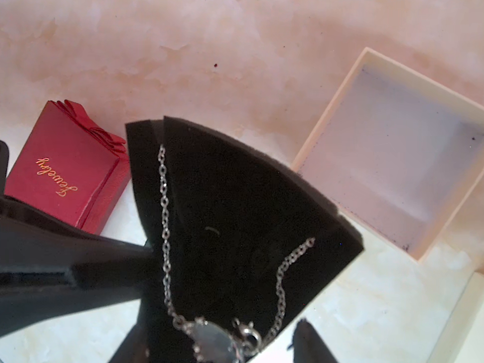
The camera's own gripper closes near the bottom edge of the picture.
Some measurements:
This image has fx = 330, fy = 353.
<question>Given the gripper's current pointing direction, how far ahead of the fingertips is the red jewelry box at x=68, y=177 in inches? Just the number.</question>
<answer>6.0</answer>
<question>so is the red jewelry box left of the tool tip or what
Answer yes or no.</question>
<answer>yes</answer>
